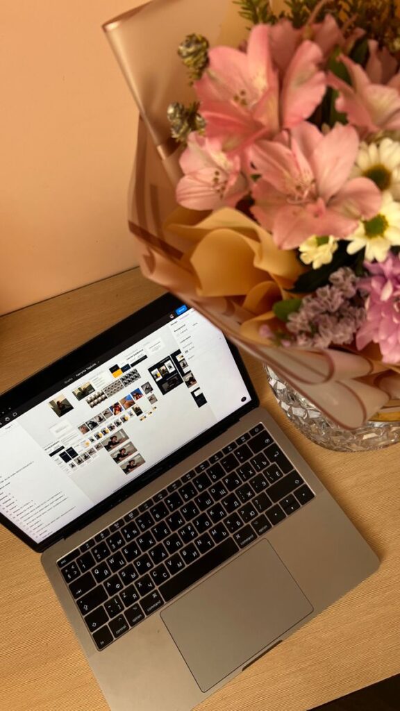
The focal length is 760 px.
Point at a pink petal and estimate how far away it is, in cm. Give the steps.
Position in the image: (303, 85)
Edges: (291, 127), (312, 42)
Apparent size = √((312 - 291)² + (127 - 42)²) = 88 px
Physical size ≈ 5.2 cm
Depth = focal length · physical size / apparent size = 760 · 5.2 / 88 = 44.9 cm
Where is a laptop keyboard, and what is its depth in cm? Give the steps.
Position in the image: (181, 534)
Edges: (79, 609), (286, 457)
Apparent size = √((286 - 79)² + (609 - 457)²) = 257 px
Physical size ≈ 25.7 cm
Depth = focal length · physical size / apparent size = 760 · 25.7 / 257 = 76.0 cm
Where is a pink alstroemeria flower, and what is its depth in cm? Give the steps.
Position in the image: (258, 90)
Edges: (201, 113), (321, 60)
Apparent size = √((321 - 201)² + (113 - 60)²) = 131 px
Physical size ≈ 8.0 cm
Depth = focal length · physical size / apparent size = 760 · 8.0 / 131 = 46.4 cm
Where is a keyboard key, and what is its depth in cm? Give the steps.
Position in the image: (198, 569)
Edges: (162, 595), (235, 543)
Apparent size = √((235 - 162)² + (595 - 543)²) = 90 px
Physical size ≈ 8.8 cm
Depth = focal length · physical size / apparent size = 760 · 8.8 / 90 = 74.3 cm
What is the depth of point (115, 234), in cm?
86.6
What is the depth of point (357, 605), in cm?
72.5
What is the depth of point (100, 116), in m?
0.731
